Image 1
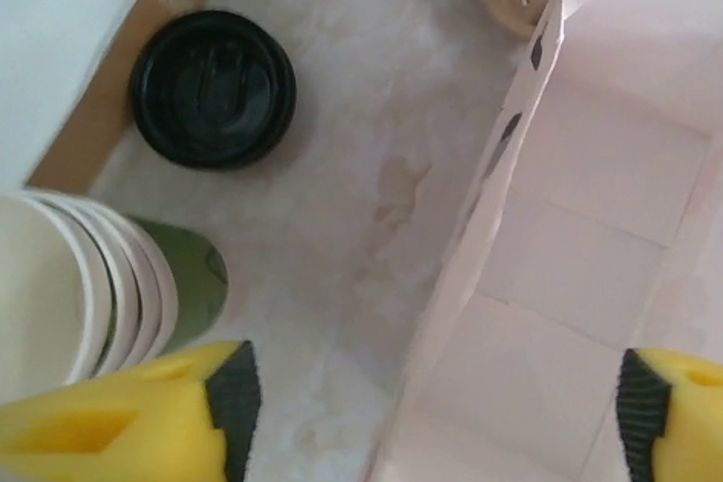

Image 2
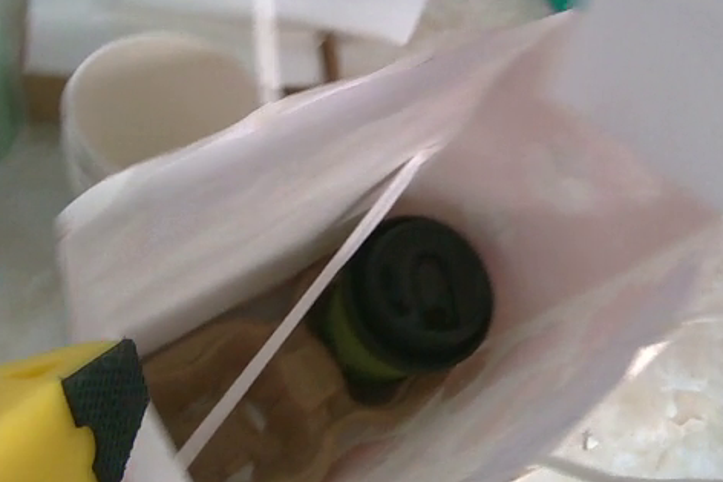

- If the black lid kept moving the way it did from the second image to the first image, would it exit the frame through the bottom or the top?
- the top
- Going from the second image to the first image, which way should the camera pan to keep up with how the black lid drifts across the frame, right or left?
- left
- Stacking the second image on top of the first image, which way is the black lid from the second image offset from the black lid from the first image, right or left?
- right
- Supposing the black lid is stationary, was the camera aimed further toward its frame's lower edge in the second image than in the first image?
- no
